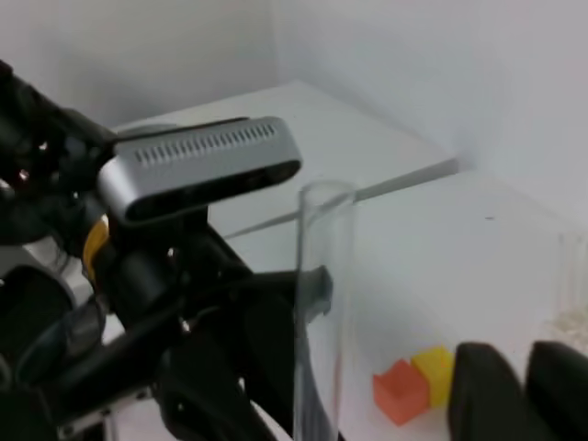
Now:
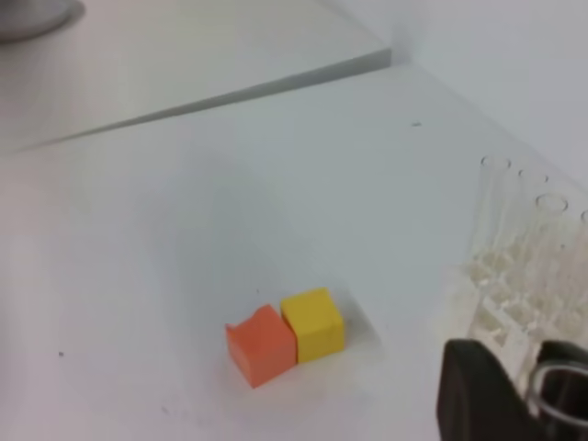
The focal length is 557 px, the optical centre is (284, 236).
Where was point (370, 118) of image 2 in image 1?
[450, 214]
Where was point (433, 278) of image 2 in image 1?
[526, 338]
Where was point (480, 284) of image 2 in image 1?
[569, 333]
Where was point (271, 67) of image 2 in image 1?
[359, 179]
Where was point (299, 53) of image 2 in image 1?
[381, 167]
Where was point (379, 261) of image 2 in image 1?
[479, 326]
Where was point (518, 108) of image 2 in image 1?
[576, 201]
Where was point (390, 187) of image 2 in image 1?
[477, 269]
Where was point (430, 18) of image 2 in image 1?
[490, 134]
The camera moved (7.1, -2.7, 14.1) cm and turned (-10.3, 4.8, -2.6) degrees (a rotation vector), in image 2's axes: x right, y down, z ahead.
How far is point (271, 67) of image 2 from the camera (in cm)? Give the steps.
In image 1: (359, 179)
Lens distortion: small
With the camera's turn undone = (359, 179) rotated by (10.3, -4.8, 2.6) degrees = (318, 78)
Shift in x = 318 − 271 = 47 px
Pixels from centre = 318 − 284 = 34 px
Depth = (focal length × move right − pixels from centre × move ahead) ÷ shift = (557 × 7.1 − 34 × 14.1) ÷ 47 = (3954.7 − 479.4) ÷ 47 = 3475.3 ÷ 47 = 73.9 cm
